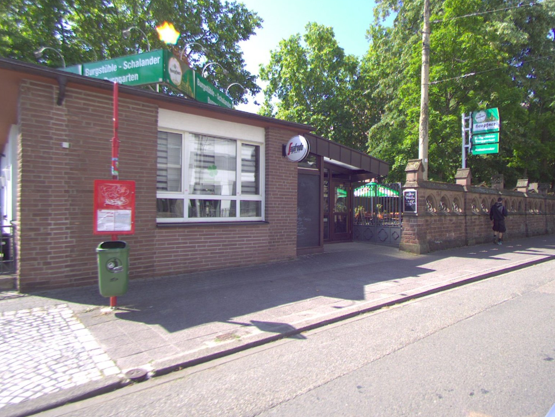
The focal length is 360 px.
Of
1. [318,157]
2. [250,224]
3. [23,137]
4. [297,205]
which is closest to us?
[23,137]

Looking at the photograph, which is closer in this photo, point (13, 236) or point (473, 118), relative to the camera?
point (13, 236)

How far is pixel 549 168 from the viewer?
1146 inches

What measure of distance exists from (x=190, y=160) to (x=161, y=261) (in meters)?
2.23

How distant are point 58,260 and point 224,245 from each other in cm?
310

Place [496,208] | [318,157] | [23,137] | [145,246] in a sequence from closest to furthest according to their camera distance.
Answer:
[23,137], [145,246], [318,157], [496,208]

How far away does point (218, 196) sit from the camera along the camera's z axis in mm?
8288

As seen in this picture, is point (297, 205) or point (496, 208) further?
point (496, 208)

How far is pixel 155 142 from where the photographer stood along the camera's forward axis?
711cm

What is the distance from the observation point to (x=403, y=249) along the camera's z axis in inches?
444

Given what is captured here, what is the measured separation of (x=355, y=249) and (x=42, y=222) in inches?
308

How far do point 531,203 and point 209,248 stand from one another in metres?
17.3

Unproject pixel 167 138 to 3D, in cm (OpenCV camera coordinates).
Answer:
(-233, -143, 778)

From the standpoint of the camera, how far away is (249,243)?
27.9 ft

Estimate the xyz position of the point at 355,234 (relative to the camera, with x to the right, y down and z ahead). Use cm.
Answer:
(286, 91, 1306)

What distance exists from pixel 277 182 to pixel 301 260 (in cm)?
197

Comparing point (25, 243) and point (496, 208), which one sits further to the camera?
point (496, 208)

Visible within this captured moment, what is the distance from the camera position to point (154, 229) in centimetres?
713

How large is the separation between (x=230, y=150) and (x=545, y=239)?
15537mm

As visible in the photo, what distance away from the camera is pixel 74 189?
247 inches

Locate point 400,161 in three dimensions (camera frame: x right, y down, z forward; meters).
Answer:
(5.48, -2.02, 15.74)

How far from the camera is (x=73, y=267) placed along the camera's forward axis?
6.28 metres

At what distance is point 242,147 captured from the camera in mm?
8830
